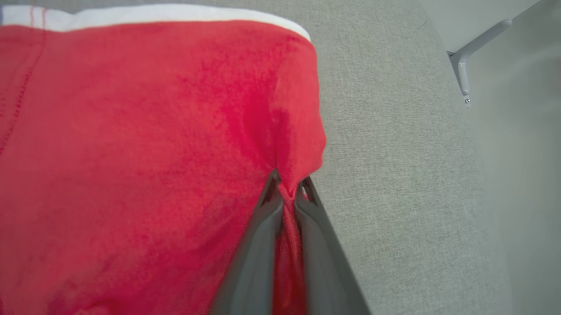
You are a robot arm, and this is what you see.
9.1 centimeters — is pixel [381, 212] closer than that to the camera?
No

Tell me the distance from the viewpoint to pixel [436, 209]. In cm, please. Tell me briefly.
18.5 centimeters or so.

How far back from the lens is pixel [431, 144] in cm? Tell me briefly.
About 20.2 centimeters from the camera.

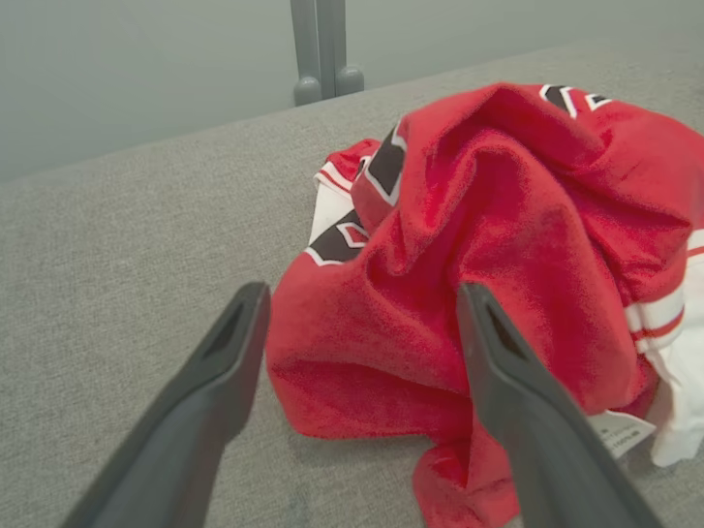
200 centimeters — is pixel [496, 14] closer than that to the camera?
Yes

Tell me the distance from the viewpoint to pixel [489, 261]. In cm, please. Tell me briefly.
13.9 centimeters or so.

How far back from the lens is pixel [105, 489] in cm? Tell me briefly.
About 6.0 centimeters from the camera.

